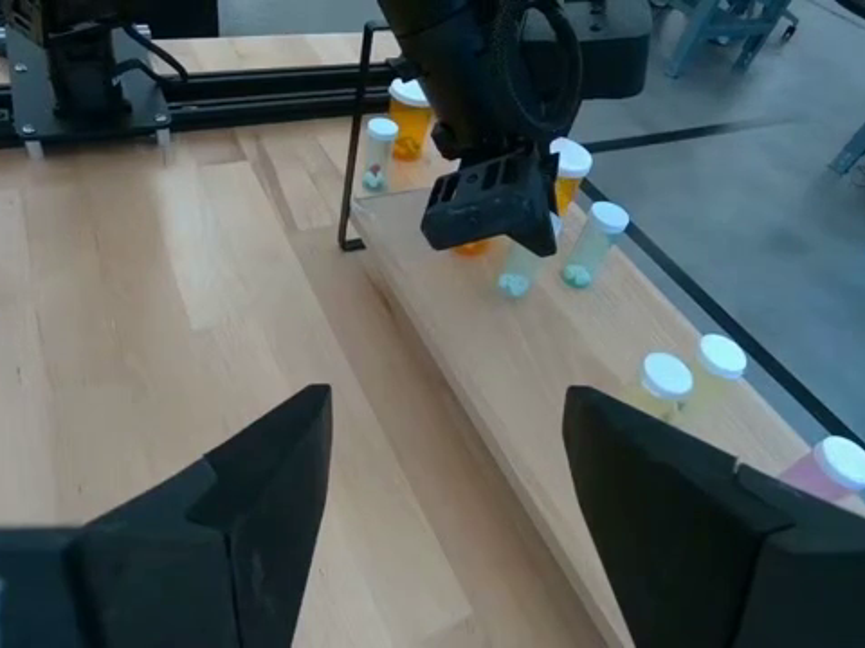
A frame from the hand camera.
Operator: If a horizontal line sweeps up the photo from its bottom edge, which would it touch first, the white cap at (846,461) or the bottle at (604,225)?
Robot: the white cap
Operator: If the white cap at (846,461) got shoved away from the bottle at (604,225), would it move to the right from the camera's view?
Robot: yes
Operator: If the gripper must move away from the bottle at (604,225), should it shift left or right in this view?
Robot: left
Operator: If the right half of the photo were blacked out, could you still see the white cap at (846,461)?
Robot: no
